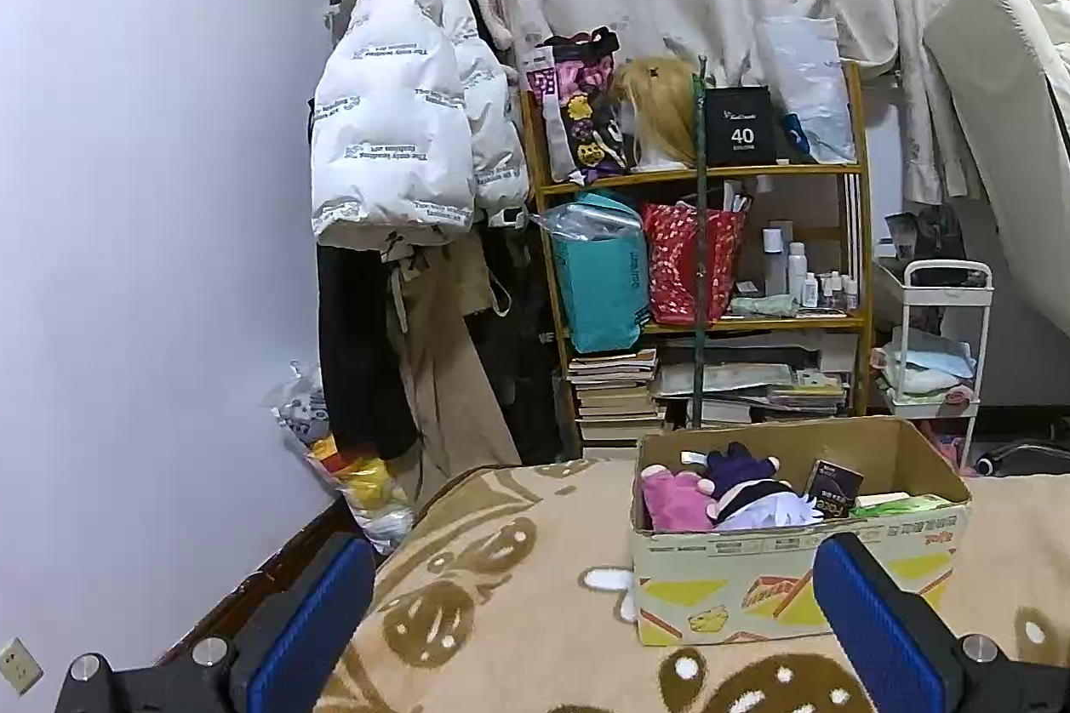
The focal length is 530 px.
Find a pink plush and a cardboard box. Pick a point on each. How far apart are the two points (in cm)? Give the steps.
Pink plush: pixel (675, 504), depth ≈ 38.9 cm
Cardboard box: pixel (798, 597), depth ≈ 32.0 cm
Gap in the image plane ≈ 9.6 cm
Depth gap = 38.9 - 32.0 = 6.9 cm
Straight-line distance = √(gap in the image plane² + depth gap²) = √(9.6² + 6.9²) = 11.8 cm
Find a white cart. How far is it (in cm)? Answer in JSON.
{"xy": [939, 350], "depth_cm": 92.9}
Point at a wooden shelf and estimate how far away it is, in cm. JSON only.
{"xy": [801, 323], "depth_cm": 103.2}
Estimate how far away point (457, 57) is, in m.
0.834
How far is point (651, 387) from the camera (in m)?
1.155
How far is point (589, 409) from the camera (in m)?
1.196
